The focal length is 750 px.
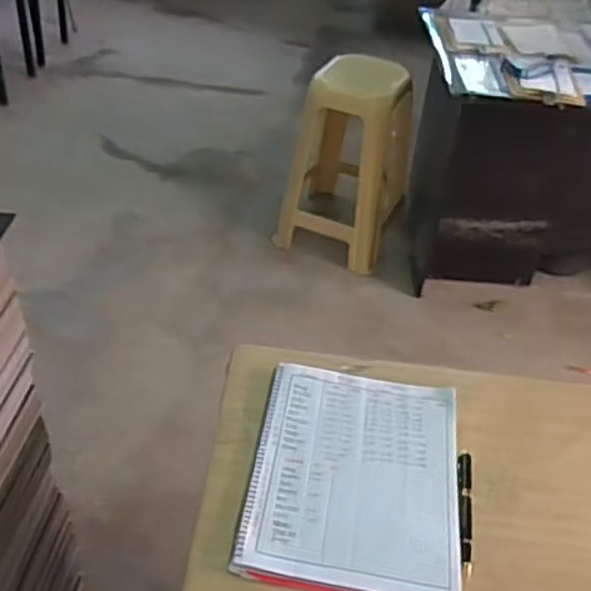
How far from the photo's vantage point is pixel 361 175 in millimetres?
2860

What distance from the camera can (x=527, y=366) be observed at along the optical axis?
9.087 ft

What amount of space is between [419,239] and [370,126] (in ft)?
1.578

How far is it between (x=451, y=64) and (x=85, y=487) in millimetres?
1739

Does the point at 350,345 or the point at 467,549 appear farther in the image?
the point at 350,345

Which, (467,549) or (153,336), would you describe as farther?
(153,336)

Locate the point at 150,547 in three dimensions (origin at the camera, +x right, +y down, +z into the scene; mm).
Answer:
(-413, 720, 2135)

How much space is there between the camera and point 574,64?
2.520 meters

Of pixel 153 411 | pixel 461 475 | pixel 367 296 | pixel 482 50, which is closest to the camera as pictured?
pixel 461 475

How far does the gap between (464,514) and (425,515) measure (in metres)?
0.044

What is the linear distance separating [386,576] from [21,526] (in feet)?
1.827

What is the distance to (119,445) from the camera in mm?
2175

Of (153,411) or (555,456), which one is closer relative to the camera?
(555,456)

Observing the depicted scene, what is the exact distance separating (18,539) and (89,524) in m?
1.100

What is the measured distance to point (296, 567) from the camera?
0.737m

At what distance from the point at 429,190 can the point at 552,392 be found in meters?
1.839

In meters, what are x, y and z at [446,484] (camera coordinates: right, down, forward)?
(0.169, 0.211, 0.833)

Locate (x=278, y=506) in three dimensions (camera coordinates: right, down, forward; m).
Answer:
(-0.018, 0.222, 0.786)

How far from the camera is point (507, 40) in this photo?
2.649 m

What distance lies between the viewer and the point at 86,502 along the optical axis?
6.823ft

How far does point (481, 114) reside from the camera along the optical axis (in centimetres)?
261.0

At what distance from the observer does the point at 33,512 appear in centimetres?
107.0

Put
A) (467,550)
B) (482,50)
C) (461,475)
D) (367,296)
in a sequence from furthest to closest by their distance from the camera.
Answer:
(367,296) > (482,50) > (461,475) > (467,550)
